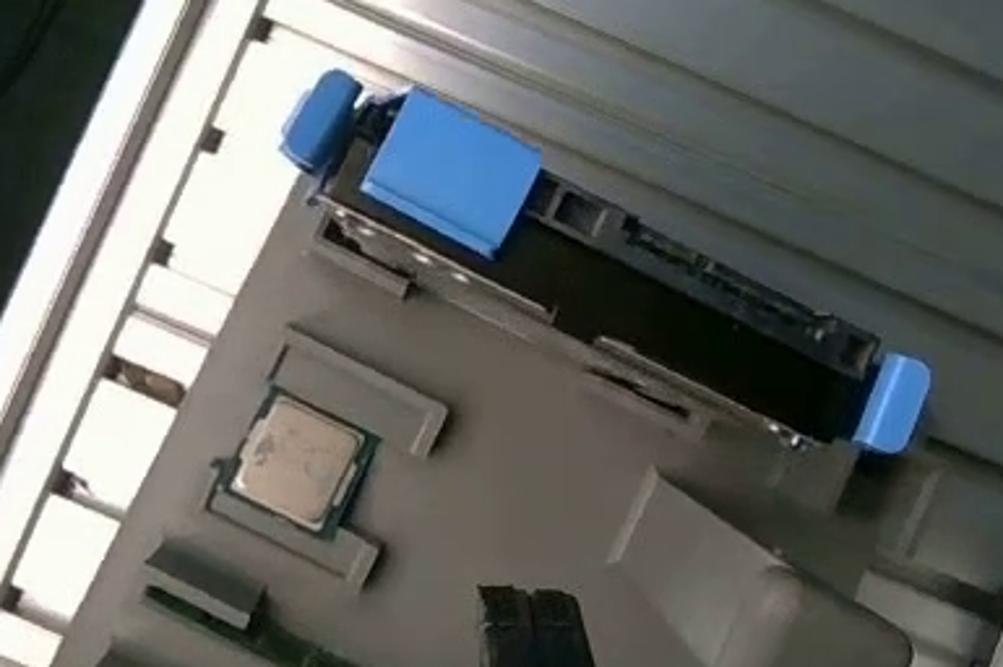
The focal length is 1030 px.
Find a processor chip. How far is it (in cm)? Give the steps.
Pixel: (298, 459)
Edge pixels: (249, 439), (351, 490)
Apparent span = sqrt((351 - 249)^2 + (490 - 439)^2) = 114 px
Actual span: about 3.5 cm
Depth = focal length * actual span / apparent span = 1030 * 3.5 / 114 = 31.6 cm
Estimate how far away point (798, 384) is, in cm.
17.9
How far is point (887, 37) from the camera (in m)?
0.341
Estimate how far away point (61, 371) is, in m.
0.327
